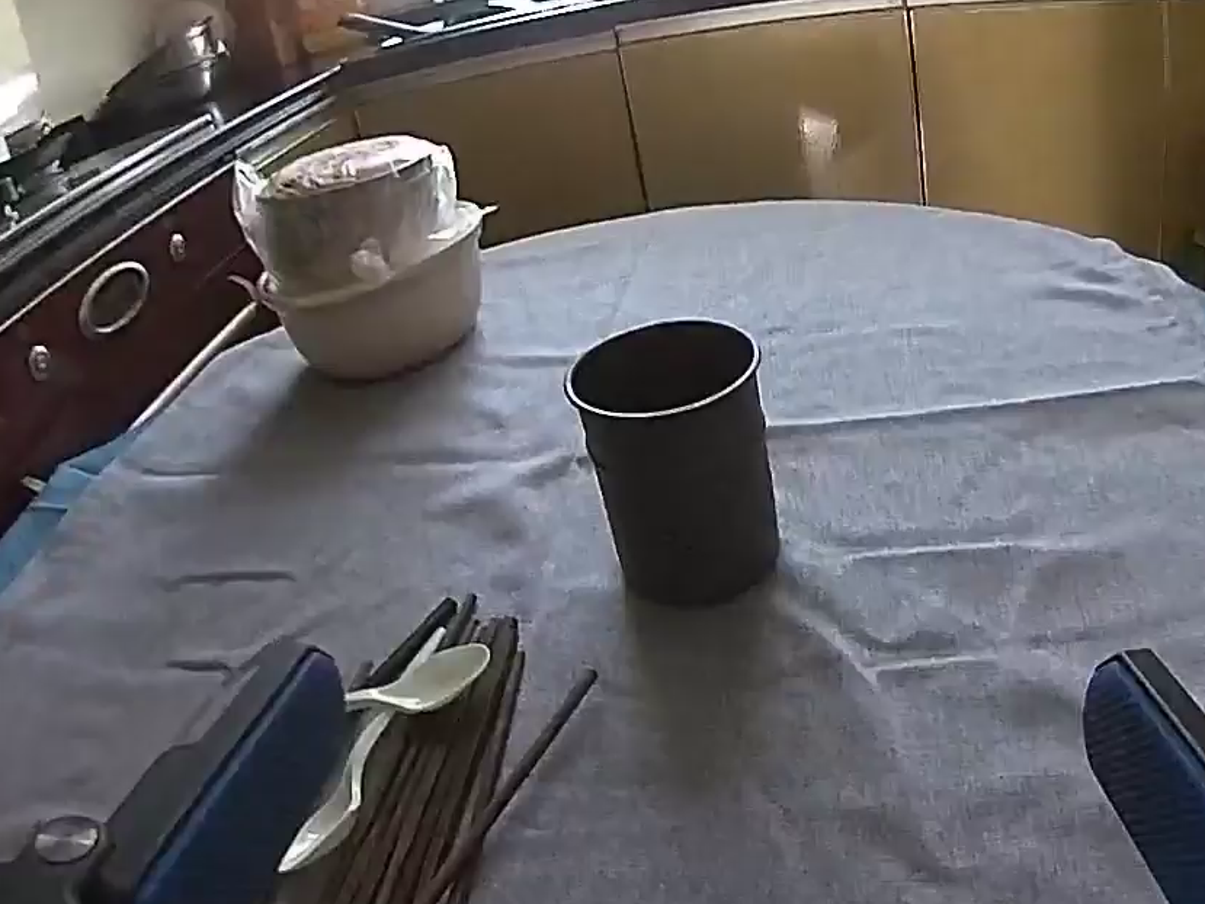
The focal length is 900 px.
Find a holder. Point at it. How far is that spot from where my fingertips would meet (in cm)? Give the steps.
Where the fingertips would meet: at (715, 633), depth: about 12.9 cm
Holder: at (679, 455), depth: about 34.4 cm
Ahead = object depth - fingertip depth = 34.4 - 12.9 = 21.5 cm
Right of the fingertips: about -1.2 cm
Down from the fingertips: about -1.0 cm
Distance = sqrt(ahead^2 + right^2 + down^2) = sqrt(21.5^2 + (-1.2)^2 + (-1.0)^2) = 21.6 cm
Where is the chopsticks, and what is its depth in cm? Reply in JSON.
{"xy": [403, 877], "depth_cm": 27.4}
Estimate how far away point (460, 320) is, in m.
0.65
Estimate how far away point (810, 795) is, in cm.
28.9
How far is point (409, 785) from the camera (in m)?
0.31
